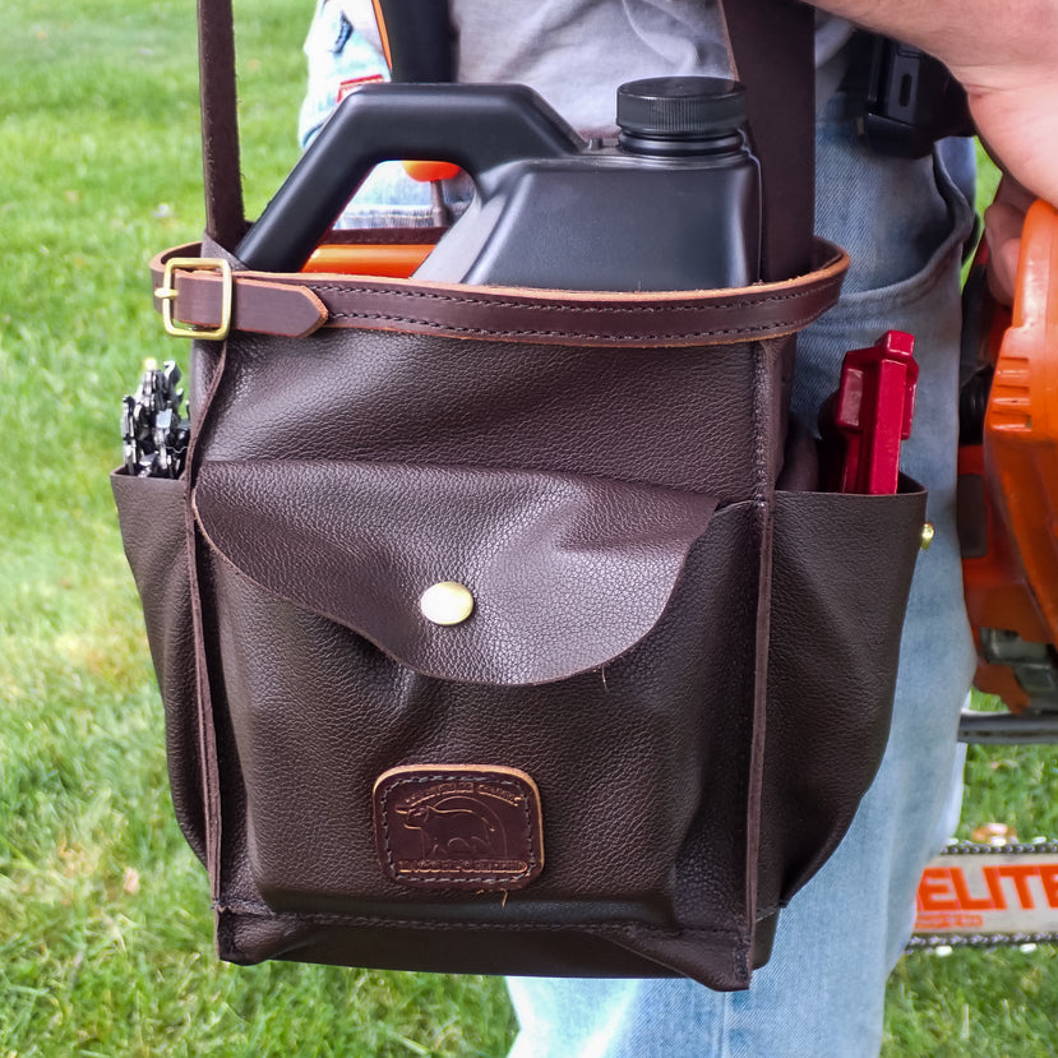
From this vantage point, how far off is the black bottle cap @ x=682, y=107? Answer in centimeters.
Approx. 80.6cm.

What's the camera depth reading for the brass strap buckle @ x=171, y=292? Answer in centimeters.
Approx. 82.0cm.

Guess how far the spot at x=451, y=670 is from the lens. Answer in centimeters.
Approx. 78.5cm.

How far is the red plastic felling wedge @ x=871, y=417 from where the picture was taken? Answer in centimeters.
Approx. 88.3cm.

